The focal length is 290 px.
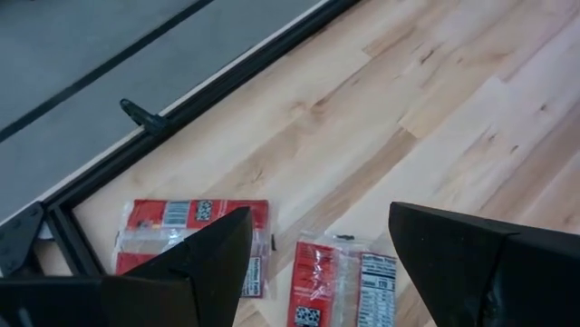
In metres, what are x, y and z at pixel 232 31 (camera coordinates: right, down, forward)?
(-0.317, -0.714, 1.550)

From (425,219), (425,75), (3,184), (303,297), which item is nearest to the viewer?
(425,219)

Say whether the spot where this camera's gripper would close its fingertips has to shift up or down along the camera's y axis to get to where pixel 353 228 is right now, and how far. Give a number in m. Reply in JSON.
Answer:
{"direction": "down", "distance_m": 0.047}

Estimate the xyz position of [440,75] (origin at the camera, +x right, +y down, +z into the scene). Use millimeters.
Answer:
(201, -122, 394)

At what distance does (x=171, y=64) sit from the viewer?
148.9cm

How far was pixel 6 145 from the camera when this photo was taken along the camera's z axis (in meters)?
1.371

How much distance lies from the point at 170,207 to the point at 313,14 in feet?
1.099

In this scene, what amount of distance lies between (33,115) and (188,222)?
164.6 cm

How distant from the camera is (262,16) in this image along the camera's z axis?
157.6 centimetres

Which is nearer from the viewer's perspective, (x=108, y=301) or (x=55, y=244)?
(x=108, y=301)

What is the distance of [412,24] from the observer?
0.438 metres

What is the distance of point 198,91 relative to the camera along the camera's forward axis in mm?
379

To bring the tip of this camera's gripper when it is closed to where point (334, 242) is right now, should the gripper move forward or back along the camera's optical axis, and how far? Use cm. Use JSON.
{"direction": "forward", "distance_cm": 19.3}

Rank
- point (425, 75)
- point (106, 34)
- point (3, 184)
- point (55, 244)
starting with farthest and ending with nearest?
point (106, 34), point (3, 184), point (425, 75), point (55, 244)

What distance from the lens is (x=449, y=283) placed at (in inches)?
2.76

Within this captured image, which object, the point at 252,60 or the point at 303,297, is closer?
the point at 303,297

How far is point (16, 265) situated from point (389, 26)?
21.49 inches

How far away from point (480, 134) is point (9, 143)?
187.2cm

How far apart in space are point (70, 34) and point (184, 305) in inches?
82.78

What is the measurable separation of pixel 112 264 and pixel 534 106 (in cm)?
52.8

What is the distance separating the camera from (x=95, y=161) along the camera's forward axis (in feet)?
1.183

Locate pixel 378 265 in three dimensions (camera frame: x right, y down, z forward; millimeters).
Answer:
(85, 98, 288)

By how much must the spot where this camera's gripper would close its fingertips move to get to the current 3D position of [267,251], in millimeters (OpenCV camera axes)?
(-35, 68, 193)

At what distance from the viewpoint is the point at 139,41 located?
1.572m

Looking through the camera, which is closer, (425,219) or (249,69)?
(425,219)

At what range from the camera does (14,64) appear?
5.062 ft

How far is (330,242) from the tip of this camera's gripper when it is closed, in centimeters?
20.4
